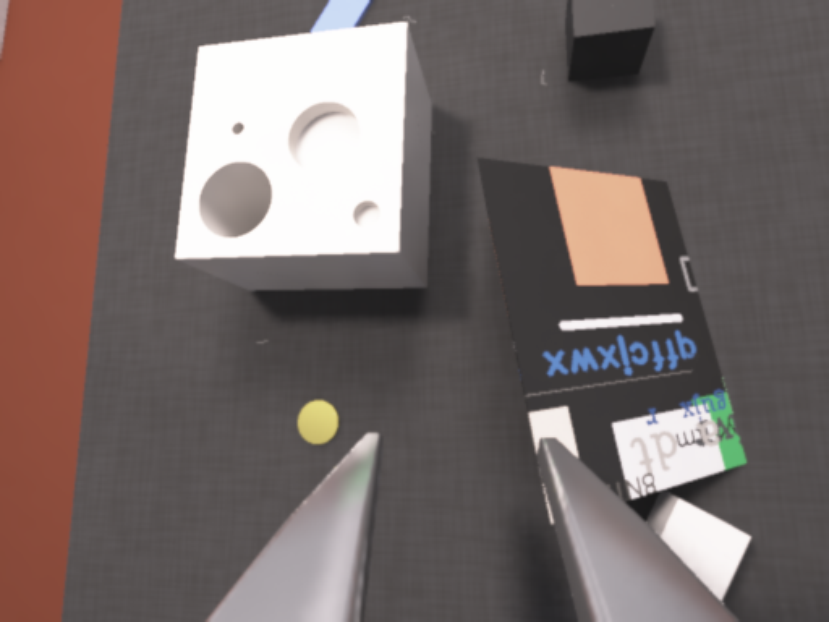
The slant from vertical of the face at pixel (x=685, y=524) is 90 degrees.
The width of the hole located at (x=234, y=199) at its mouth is 3 cm.
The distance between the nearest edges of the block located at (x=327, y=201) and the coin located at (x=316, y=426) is 6 cm.
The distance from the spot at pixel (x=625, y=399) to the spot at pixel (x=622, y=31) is 16 cm.
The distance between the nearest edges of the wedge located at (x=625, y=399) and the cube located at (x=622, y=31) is 6 cm.
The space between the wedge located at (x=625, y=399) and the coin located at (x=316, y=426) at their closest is 9 cm.
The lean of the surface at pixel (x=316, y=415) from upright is 90 degrees.
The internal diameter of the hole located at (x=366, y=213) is 1 cm.
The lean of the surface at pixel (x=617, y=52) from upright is 0 degrees.
